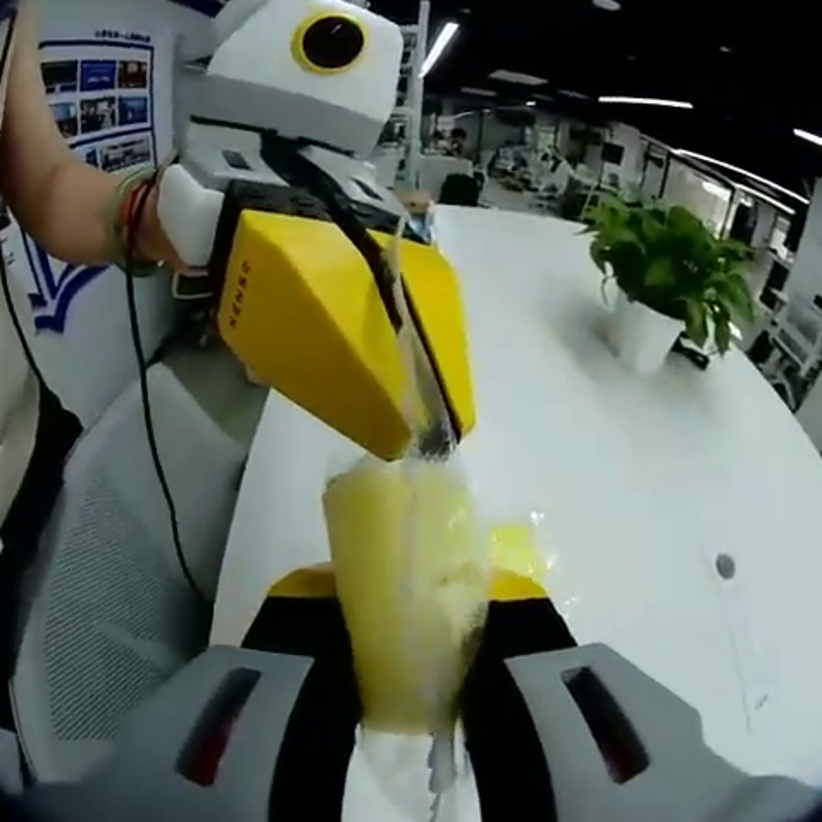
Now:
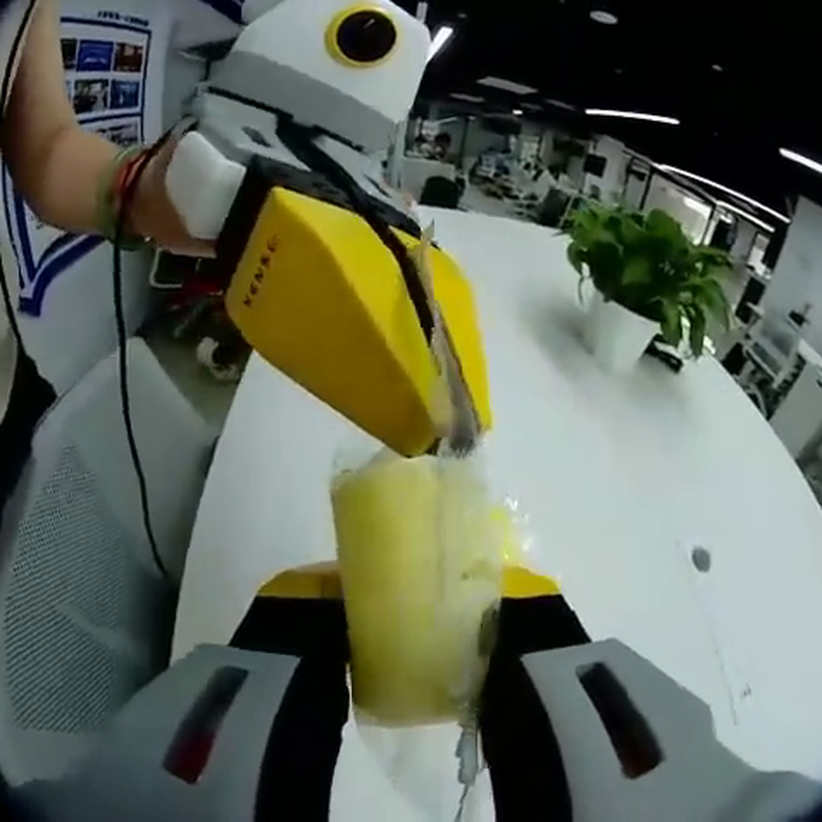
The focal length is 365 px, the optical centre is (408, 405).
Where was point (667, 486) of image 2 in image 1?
[692, 490]
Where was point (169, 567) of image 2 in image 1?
[200, 582]
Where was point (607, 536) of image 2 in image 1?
[630, 544]
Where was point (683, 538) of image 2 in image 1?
[705, 542]
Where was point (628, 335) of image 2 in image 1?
[653, 334]
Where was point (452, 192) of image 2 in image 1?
[471, 188]
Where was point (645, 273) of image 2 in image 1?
[668, 272]
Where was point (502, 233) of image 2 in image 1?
[522, 231]
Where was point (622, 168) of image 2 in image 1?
[640, 154]
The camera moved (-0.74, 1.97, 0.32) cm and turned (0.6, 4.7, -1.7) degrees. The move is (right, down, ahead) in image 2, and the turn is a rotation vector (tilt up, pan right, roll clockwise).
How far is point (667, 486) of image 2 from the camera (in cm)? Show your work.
Match in image 1: (692, 490)
Lens distortion: too large to triangulate
Depth by eye: about 42.8 cm
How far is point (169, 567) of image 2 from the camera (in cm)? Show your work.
Match in image 1: (200, 582)
Lens distortion: too large to triangulate
Depth by eye: about 29.1 cm
